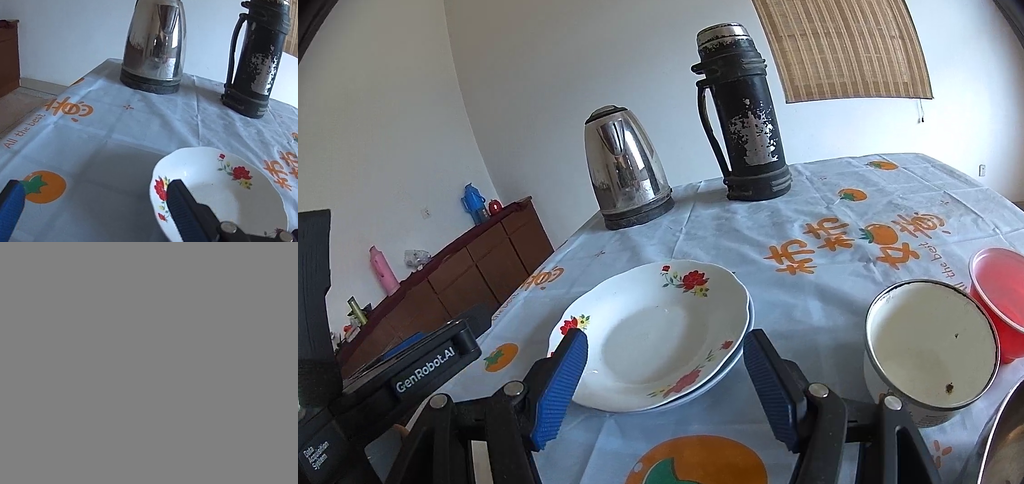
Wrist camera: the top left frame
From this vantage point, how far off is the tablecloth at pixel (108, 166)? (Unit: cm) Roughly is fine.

The camera is 28cm from the tablecloth at pixel (108, 166).

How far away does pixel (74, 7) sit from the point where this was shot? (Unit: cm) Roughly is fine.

About 171cm.

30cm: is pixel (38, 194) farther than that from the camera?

no

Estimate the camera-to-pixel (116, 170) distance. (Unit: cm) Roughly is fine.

28cm.

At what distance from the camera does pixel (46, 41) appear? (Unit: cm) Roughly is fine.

About 192cm.

